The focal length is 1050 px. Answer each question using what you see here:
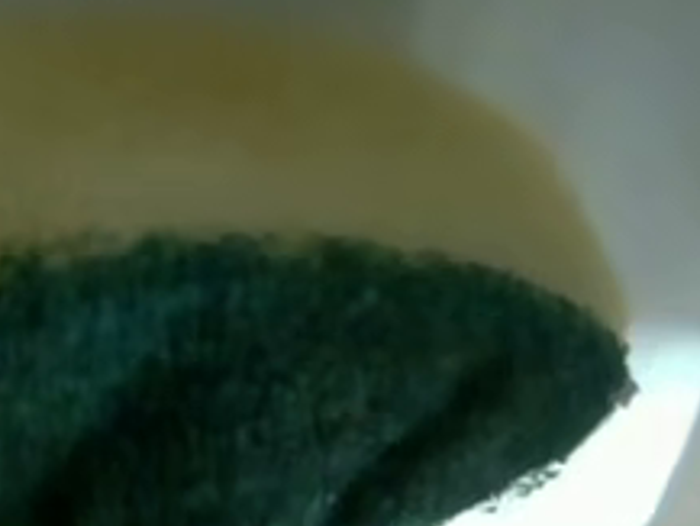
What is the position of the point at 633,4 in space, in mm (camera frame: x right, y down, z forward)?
(28, -26, 110)

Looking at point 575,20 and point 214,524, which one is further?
point 575,20

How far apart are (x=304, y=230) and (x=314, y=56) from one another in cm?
1.7

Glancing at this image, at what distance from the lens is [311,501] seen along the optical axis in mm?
88

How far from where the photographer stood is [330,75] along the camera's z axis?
0.10 m

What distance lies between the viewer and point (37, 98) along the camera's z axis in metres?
0.08

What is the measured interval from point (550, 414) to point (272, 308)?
0.04 m

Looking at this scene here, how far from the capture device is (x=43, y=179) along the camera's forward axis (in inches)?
3.15

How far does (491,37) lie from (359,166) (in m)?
0.02

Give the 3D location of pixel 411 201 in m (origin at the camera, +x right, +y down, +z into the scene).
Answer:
(0.005, -0.006, 0.097)

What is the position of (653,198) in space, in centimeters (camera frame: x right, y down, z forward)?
(3.2, -0.7, 12.0)

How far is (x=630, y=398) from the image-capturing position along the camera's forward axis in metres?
0.13

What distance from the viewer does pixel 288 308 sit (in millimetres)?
86

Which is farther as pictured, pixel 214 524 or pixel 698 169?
pixel 698 169

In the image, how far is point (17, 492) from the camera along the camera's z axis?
0.08 m

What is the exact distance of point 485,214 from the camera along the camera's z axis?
0.10 m

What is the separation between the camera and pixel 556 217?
112 millimetres

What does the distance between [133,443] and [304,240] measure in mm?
22

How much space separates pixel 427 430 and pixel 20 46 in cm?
4.9
